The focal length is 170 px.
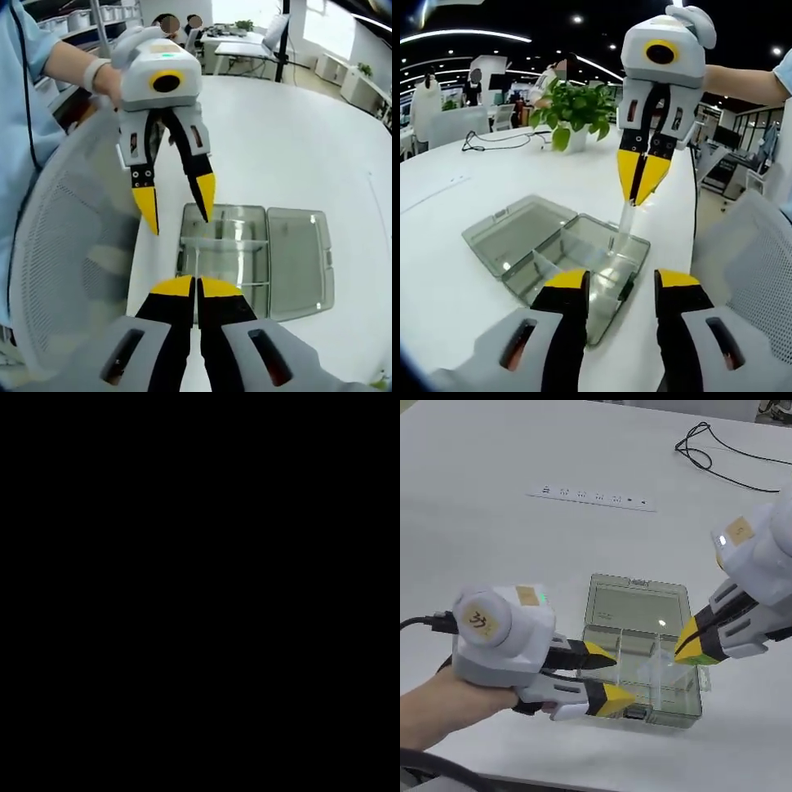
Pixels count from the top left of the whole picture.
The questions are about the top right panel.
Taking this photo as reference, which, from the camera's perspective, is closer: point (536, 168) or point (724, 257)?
point (724, 257)

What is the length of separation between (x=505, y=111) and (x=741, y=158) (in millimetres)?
4006

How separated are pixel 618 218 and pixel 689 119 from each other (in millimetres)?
246

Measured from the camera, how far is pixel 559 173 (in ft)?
1.622

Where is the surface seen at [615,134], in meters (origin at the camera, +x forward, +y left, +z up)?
(1.285, -0.141, 0.483)

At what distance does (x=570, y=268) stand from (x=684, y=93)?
0.250m

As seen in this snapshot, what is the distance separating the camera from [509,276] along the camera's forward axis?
156mm

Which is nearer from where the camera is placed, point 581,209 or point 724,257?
point 724,257

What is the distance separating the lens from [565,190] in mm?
411

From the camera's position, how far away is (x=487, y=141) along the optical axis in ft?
2.404

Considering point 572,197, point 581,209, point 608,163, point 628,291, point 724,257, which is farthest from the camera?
point 608,163

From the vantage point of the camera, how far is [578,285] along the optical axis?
8.6cm

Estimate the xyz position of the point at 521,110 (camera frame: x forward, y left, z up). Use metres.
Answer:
(3.583, 1.900, 2.049)

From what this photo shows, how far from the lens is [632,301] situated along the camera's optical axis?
0.607 feet

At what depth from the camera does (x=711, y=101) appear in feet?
13.702

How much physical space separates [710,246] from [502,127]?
3018 mm

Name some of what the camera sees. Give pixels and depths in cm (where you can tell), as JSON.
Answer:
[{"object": "box", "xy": [637, 243], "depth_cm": 22.5}, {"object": "white mesh chair", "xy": [764, 270]}]

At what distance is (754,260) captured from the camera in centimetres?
15.7
